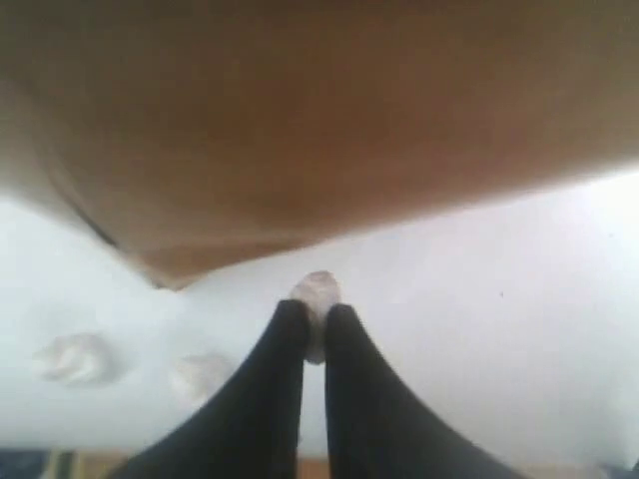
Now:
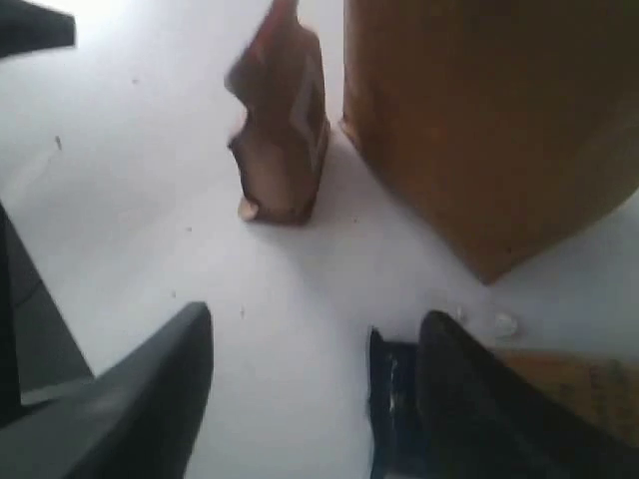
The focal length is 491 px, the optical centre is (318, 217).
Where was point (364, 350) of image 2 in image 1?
out of view
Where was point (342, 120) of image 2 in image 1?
out of view
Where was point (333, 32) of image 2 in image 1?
out of view
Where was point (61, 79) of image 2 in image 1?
out of view
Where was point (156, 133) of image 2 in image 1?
out of view
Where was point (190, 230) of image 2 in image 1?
out of view
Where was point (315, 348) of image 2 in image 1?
out of view
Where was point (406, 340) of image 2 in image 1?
out of view
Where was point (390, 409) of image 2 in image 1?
out of view
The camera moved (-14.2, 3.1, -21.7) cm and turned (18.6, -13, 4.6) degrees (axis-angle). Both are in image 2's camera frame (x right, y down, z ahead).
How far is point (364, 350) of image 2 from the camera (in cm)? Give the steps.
Same point in image 1: out of view, so can't triangulate
Depth ≈ 36.4 cm
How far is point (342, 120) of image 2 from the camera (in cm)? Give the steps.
Same point in image 1: out of view, so can't triangulate
Depth ≈ 47.5 cm
